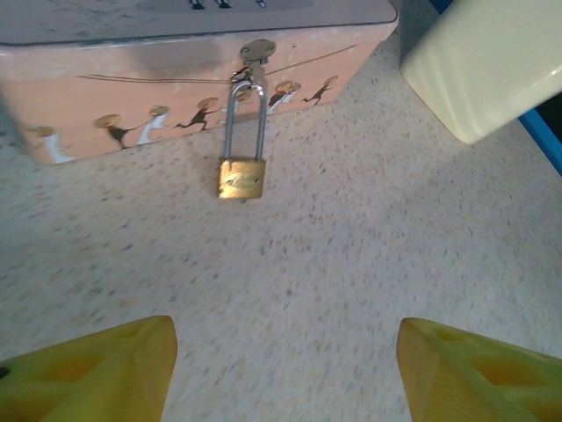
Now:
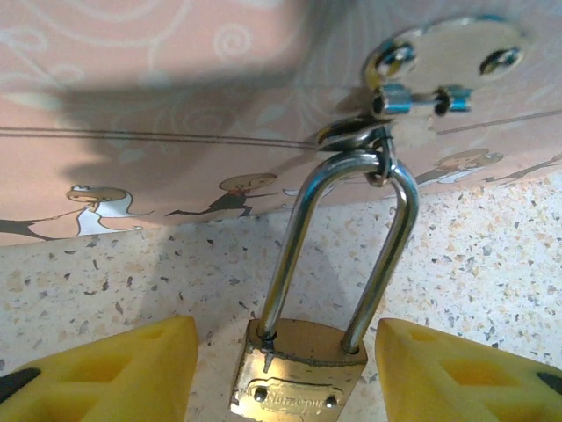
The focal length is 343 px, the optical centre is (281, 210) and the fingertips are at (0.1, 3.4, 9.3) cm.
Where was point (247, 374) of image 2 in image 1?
[223, 174]
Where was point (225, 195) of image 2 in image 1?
[198, 112]
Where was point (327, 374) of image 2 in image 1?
[252, 167]
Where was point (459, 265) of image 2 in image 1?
[303, 140]
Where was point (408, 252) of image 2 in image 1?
[279, 137]
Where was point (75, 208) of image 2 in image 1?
[146, 121]
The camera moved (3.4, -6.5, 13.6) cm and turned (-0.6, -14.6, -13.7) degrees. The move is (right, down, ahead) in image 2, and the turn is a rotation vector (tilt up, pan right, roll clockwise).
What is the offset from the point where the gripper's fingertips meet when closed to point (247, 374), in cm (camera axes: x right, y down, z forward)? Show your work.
Match in image 1: (223, 174)
Lens distortion: small
Without the rotation = (223, 174) rotated by (0.6, 14.6, 13.7) degrees = (321, 168)
Parallax in y = 168 - 374 = -206 px
Pixels from centre = 168 - 210 = -42 px
Depth = (focal length × move down - pixels from centre × move ahead) / parallax = (343 × (-6.5) - (-42) × 13.6) / (-206) = (-2229.5 - (-571.2)) / (-206) = -1658.3 / (-206) = 8.0 cm
Right of the camera = (x - centre x) × depth / focal length = (247 - 281) × 8.0 / 343 = -0.8 cm
Down from the camera = (y - centre y) × depth / focal length = (374 - 210) × 8.0 / 343 = 3.8 cm
From the fingertips = (right, down, depth) - fingertips = (-0.8, 3.8, 8.0) - (0.1, 3.4, 9.3) = (-0.9, 0.4, -1.3) cm
Is that point where the fingertips would close? yes
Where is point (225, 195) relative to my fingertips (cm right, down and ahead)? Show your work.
Match in image 1: (198, 112)
Lens distortion: small
Without the rotation = (198, 112) rotated by (0.6, 14.6, 13.7) degrees = (311, 104)
Parallax in y = 104 - 195 = -91 px
Pixels from centre = 104 - 210 = -106 px
Depth = (focal length × move down - pixels from centre × move ahead) / parallax = (343 × (-6.5) - (-106) × 13.6) / (-91) = (-2229.5 - (-1441.6)) / (-91) = -787.9 / (-91) = 8.7 cm
Right of the camera = (x - centre x) × depth / focal length = (225 - 281) × 8.7 / 343 = -1.4 cm
Down from the camera = (y - centre y) × depth / focal length = (195 - 210) × 8.7 / 343 = -0.4 cm
From the fingertips = (right, down, depth) - fingertips = (-1.4, -0.4, 8.7) - (0.1, 3.4, 9.3) = (-1.5, -3.8, -0.6) cm
Is that point where the fingertips would close? no
